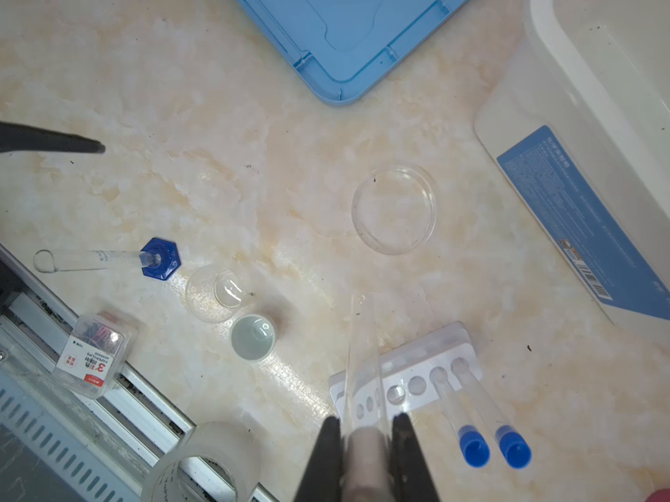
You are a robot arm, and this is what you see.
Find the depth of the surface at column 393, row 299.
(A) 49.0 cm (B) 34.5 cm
(B) 34.5 cm
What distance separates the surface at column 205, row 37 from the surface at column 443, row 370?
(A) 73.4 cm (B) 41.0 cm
(B) 41.0 cm
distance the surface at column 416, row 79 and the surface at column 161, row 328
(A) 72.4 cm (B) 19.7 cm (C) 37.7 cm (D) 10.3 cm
(C) 37.7 cm
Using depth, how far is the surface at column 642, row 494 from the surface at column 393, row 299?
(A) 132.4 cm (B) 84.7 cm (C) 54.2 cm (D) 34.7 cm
(D) 34.7 cm
